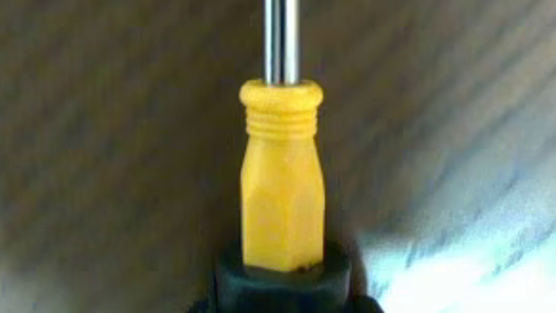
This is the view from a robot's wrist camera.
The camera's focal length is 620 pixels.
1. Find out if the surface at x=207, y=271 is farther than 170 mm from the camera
No
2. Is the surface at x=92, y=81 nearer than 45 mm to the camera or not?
No
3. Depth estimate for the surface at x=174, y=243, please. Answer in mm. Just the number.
93
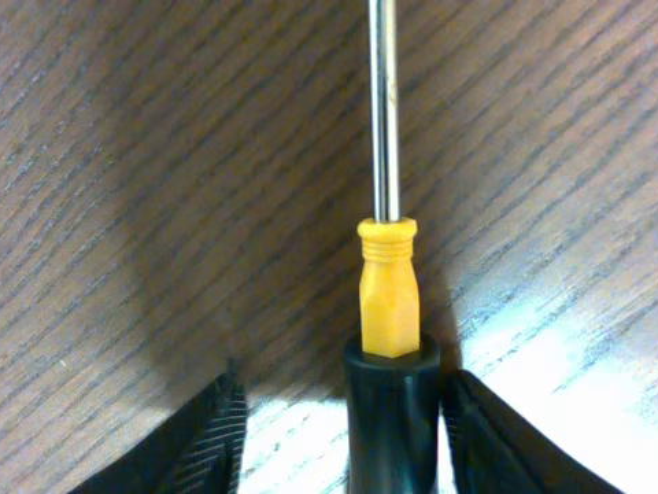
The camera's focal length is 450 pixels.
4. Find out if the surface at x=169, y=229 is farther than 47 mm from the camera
Yes
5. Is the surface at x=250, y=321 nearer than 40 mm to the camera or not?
No
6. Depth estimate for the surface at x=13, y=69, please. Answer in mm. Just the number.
82
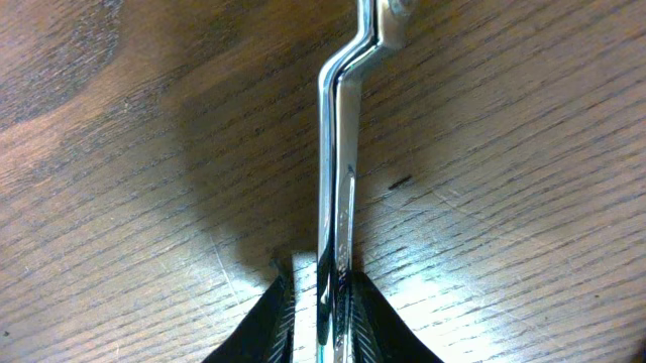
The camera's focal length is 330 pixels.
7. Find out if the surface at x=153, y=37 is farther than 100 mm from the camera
No
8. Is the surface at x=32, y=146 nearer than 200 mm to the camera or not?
Yes
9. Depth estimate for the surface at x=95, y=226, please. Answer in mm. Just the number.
89
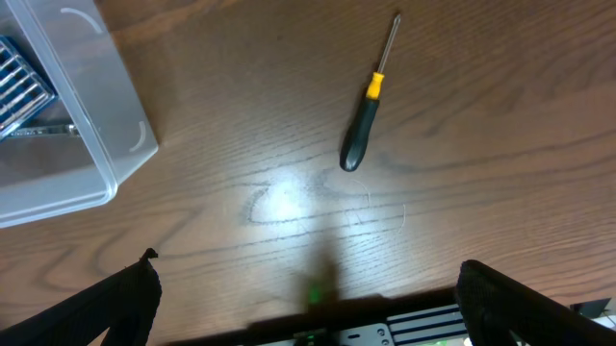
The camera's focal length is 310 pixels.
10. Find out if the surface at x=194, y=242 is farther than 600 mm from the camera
No
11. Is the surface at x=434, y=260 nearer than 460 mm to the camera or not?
Yes
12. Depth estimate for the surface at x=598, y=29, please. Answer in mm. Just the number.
262
